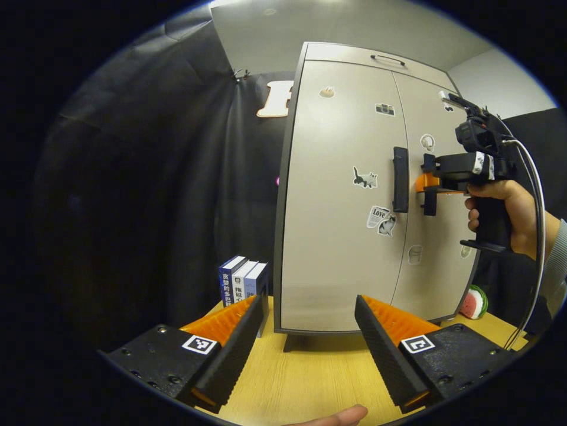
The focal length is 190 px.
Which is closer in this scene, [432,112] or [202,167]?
[432,112]

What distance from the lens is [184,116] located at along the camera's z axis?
526 mm

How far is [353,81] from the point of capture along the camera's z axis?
323 millimetres

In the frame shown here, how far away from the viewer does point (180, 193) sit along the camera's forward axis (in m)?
0.604

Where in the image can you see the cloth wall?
(126, 195)

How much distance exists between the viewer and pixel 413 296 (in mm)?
312

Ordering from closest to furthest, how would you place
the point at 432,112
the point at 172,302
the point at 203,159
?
the point at 432,112 < the point at 172,302 < the point at 203,159

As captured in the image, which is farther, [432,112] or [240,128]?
[240,128]

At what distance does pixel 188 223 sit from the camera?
657 millimetres

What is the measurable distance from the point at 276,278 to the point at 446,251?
382 mm

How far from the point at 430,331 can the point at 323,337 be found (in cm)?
53.5

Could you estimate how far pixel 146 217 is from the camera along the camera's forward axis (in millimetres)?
455

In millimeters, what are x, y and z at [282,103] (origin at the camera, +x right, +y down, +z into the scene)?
(-26, -589, 765)

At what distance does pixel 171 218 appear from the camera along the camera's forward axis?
0.567 metres

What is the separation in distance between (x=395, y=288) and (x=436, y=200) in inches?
8.90

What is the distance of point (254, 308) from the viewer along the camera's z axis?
126 mm

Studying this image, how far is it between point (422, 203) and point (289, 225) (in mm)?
273

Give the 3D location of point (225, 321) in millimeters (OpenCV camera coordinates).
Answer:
(-40, 79, 100)
